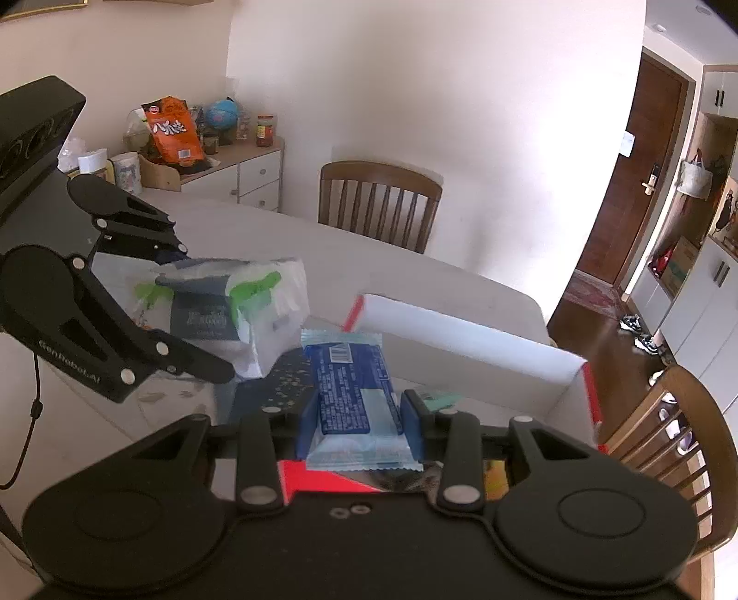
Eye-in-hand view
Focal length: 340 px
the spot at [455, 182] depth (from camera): 1.229 m
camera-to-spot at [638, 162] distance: 2.036 m
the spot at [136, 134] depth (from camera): 0.842 m
